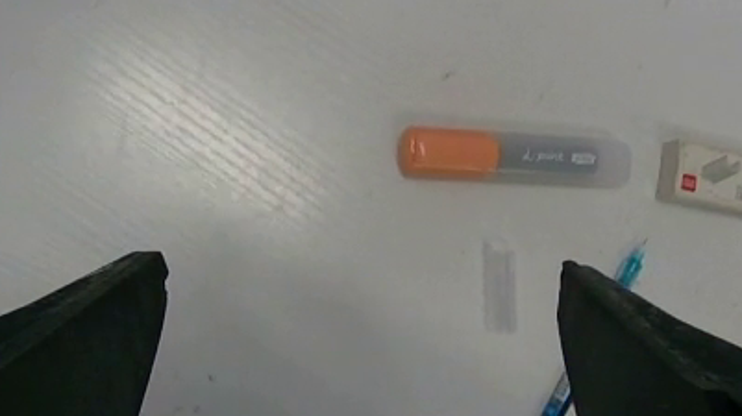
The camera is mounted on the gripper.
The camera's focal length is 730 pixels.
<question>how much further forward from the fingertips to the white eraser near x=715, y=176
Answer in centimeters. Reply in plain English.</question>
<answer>Measured along the approach axis, the fingertips are short of the white eraser near x=715, y=176 by 16.2 centimeters.</answer>
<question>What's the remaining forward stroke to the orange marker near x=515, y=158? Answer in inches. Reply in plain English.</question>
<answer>In the pointing direction, the distance still to close between the jaws and the orange marker near x=515, y=158 is 6.1 inches.</answer>
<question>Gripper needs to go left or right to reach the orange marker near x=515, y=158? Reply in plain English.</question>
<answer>The orange marker near x=515, y=158 is positioned to the gripper's right.</answer>
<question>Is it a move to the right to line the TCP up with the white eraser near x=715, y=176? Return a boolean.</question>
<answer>true</answer>
